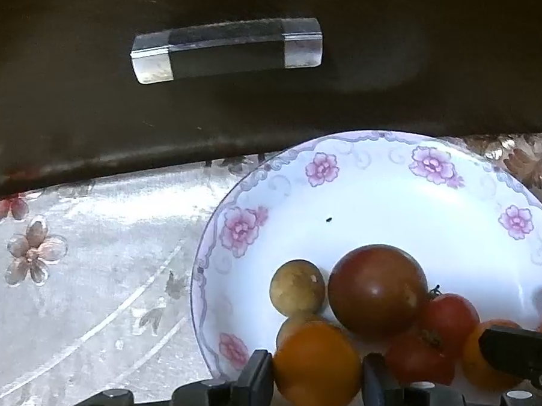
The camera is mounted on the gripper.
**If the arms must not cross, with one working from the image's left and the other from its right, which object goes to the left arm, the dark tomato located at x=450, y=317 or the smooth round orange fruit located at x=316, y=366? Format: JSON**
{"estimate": "the smooth round orange fruit"}

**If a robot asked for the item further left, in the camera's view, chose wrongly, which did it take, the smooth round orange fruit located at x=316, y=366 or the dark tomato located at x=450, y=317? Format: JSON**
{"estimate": "the dark tomato"}

